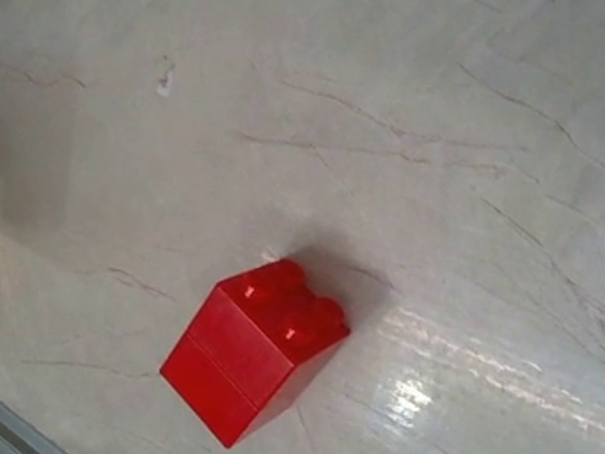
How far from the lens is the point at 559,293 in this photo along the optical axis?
6.80 inches

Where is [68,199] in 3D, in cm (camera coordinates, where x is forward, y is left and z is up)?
(25.7, 8.8, 1.0)

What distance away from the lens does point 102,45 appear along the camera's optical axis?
23.5 centimetres

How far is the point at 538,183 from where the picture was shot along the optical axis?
172 millimetres

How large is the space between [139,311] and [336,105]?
107 mm

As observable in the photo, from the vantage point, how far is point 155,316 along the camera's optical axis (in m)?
0.244

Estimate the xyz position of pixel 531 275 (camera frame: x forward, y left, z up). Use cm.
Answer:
(17.5, -5.5, -1.2)

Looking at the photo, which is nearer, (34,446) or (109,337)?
(109,337)

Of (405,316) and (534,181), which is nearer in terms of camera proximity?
(534,181)

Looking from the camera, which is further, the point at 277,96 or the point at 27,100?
the point at 27,100

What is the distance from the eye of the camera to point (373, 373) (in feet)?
0.663

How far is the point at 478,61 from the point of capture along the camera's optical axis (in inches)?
6.85

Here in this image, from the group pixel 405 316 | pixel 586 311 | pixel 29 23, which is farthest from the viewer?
pixel 29 23

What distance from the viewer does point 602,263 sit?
16.7 cm

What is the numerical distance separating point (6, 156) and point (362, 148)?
0.513ft

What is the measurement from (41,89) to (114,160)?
44mm

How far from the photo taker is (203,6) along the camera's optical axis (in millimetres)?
212

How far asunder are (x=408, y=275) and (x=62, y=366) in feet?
0.520

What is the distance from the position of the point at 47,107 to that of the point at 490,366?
179mm

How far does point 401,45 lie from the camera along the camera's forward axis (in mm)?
183

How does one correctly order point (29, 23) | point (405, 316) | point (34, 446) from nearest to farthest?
point (405, 316), point (29, 23), point (34, 446)

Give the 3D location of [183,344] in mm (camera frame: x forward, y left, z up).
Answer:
(196, 34, -34)

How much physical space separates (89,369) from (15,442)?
0.074 metres
